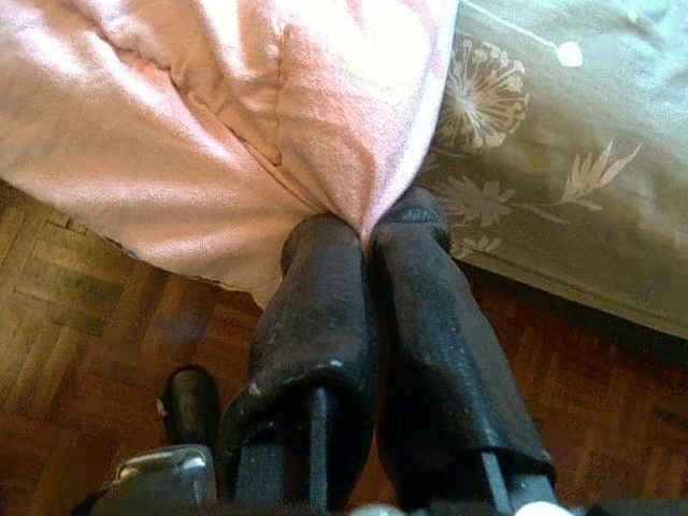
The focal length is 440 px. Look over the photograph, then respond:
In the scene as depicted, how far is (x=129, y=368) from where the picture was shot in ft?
2.05

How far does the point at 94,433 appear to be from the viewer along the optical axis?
1.999 ft

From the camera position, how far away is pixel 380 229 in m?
0.08

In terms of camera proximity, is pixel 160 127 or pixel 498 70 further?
pixel 498 70

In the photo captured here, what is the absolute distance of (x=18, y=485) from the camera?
58.3 centimetres

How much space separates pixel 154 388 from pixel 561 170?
1.960ft

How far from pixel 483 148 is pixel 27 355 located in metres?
0.64

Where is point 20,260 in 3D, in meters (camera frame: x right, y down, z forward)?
(-0.444, 0.008, 0.599)

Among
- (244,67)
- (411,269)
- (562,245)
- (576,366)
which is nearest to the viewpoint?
(411,269)

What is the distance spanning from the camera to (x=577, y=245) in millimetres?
453

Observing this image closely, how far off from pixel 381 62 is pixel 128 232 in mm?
73

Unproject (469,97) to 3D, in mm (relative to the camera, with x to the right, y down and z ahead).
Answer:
(97, -119, 325)

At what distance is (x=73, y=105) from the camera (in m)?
0.10

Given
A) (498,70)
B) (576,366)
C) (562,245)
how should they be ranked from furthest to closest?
(576,366) > (562,245) > (498,70)

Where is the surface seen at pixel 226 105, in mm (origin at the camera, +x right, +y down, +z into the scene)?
(-26, -33, 96)

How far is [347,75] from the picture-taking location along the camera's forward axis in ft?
0.28

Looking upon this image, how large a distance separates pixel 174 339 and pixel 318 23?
63.2cm

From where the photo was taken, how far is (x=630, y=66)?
1.155ft

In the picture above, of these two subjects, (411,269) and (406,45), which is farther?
(406,45)

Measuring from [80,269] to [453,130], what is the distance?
1.802 ft

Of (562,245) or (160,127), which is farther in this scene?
(562,245)

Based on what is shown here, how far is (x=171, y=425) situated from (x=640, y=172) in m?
0.65

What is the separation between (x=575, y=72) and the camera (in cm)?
33.5
